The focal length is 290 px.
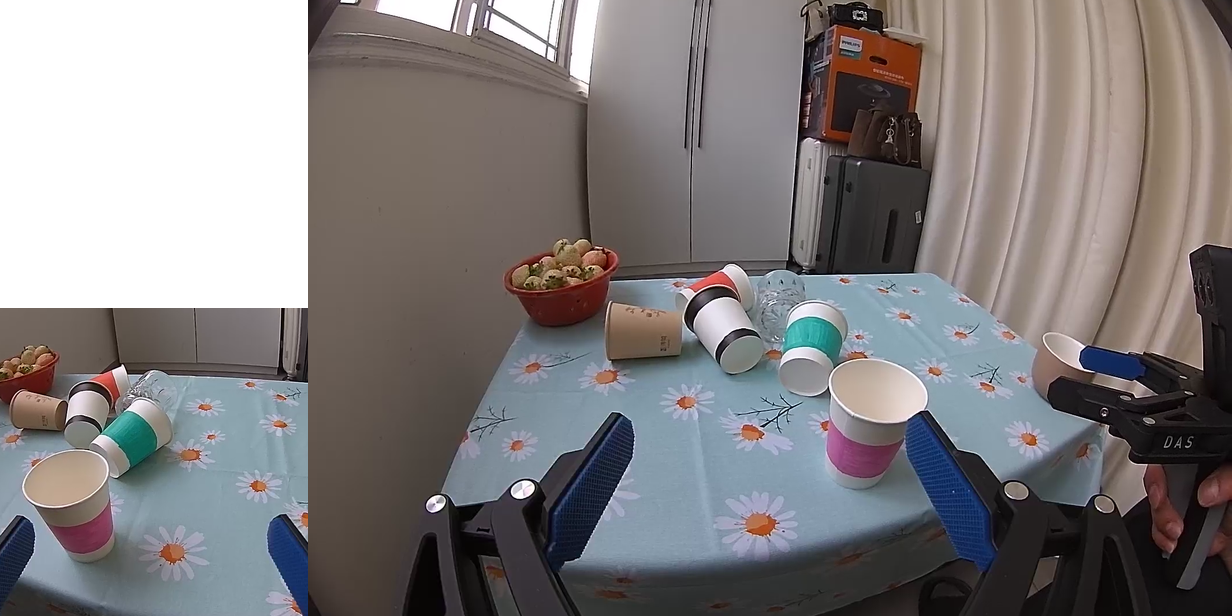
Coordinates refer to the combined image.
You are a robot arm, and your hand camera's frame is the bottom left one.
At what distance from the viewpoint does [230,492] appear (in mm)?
328

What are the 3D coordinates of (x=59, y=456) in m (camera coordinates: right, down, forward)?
(-0.087, -0.004, 0.259)

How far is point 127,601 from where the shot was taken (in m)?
0.233

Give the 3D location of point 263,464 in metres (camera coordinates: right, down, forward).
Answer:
(0.142, 0.005, 0.358)

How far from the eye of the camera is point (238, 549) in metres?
0.264

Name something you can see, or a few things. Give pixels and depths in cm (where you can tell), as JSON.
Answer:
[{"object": "black-banded white cup", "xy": [86, 414], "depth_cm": 39.6}, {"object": "red cup", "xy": [112, 381], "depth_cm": 47.3}, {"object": "pink-banded paper cup", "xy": [77, 506], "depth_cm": 21.2}, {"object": "green-banded cup", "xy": [136, 437], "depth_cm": 34.5}, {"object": "kraft cup", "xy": [39, 410], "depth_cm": 43.8}, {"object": "clear glass", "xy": [153, 390]}]

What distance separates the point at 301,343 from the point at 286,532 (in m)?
1.387

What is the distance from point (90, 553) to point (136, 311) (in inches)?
64.43

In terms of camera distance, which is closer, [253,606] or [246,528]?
[253,606]

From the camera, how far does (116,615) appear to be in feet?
0.746

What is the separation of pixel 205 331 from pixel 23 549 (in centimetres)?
168.8

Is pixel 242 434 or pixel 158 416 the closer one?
pixel 158 416

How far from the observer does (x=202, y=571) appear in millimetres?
251

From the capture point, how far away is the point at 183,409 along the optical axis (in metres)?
0.490

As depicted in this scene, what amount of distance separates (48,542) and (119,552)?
0.263 ft

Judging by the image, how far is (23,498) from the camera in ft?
1.135

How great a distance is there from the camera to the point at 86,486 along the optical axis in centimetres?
25.0

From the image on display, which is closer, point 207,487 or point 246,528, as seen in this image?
point 246,528
